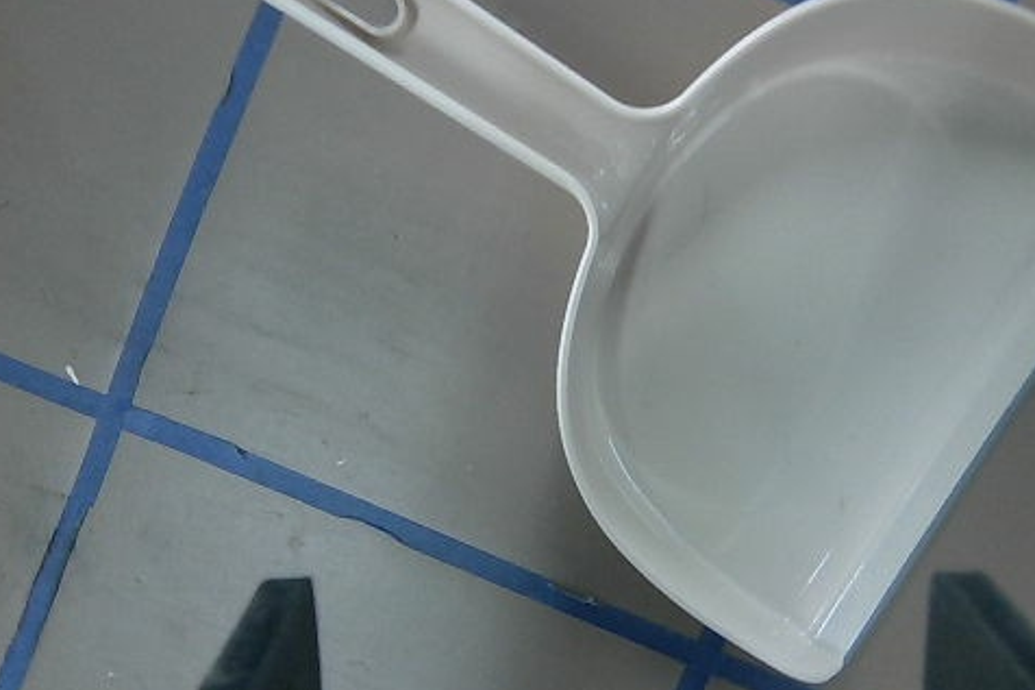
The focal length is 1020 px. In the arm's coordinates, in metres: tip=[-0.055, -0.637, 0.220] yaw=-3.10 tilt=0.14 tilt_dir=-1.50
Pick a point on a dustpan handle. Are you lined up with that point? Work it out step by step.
Dustpan handle: at (427, 35)
Where the gripper would land: (596, 407)
Error right in the picture ≈ -0.053 m
Error up in the picture ≈ 0.123 m
Picture right, in the arm's axes = (cos(yaw), sin(yaw)) = (cos(-3.10), sin(-3.10)) = (-0.999, -0.042)
Picture up, in the arm's axes = (-sin(yaw), cos(yaw)) = (0.042, -0.999)
Move = error right × picture right + error up × picture up = -0.053 × (-0.999, -0.042) + 0.123 × (0.042, -0.999) = (0.058, -0.121) m
Goal = tip + move = (-0.055, -0.637) + (0.058, -0.121) = (0.003, -0.758) m
Distance to move = √(0.058² + (-0.121)²) = 0.134 m
Lined up (within 0.02 m)? 0.134 ≥ 0.02, so no
